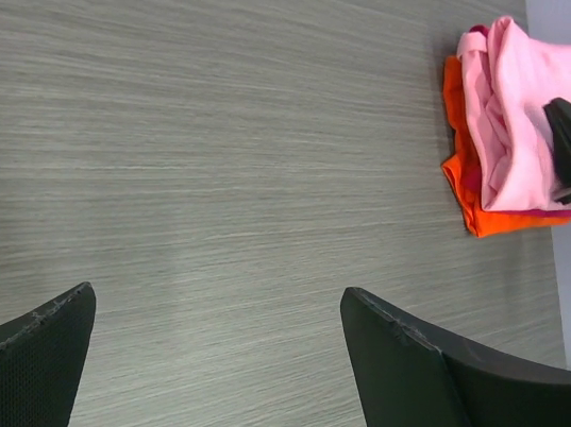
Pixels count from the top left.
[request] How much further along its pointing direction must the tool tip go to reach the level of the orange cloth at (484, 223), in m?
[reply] 0.226 m in the pointing direction.
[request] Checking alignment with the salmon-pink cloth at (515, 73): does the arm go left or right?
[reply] Right, as far as I can tell.
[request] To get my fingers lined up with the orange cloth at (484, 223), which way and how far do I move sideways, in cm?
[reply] 28.2 cm right.
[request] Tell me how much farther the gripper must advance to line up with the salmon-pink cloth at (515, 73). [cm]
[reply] Estimated 31.3 cm.
